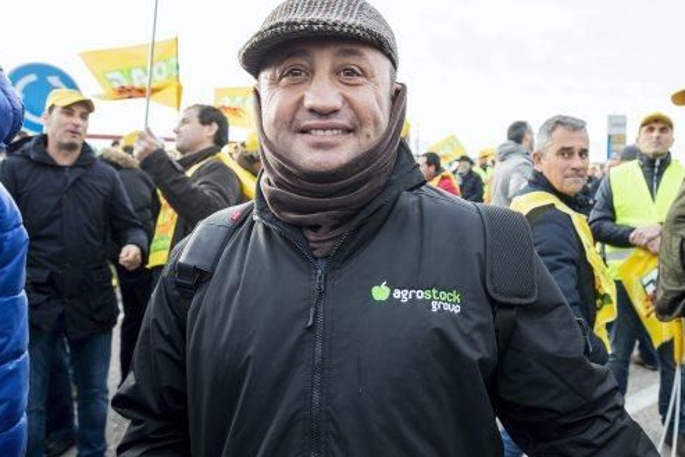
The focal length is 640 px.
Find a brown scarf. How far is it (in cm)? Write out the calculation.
Location: (331, 186)
Opposite edges: (274, 211), (400, 140)
Apparent size = √((400 - 274)² + (211 - 140)²) = 145 px
Real size ≈ 26.0 cm
Depth = focal length × real size / apparent size = 640 × 26.0 / 145 = 114.8 cm
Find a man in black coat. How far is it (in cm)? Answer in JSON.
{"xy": [71, 281], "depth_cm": 249.8}
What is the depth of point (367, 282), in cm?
110.7
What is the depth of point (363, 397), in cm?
105.3
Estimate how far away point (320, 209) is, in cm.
113.8
